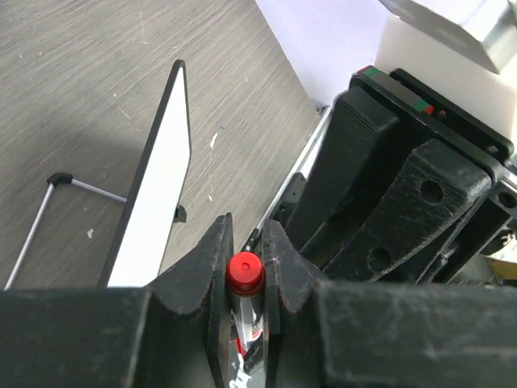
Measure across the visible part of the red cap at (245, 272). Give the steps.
Real size ≈ 1.1 cm
Edges: (245, 252), (245, 296)
Size in pixels = 296 - 252 = 44 px
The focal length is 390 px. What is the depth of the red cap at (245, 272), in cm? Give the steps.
Distance = focal length · real size / size in pixels = 390 · 1.1 / 44 = 9.8 cm
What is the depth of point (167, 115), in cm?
31.7
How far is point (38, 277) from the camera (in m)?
0.387
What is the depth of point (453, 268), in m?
0.170
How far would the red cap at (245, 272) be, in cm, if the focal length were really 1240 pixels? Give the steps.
Distance = focal length · real size / size in pixels = 1240 · 1.1 / 44 = 31.0 cm
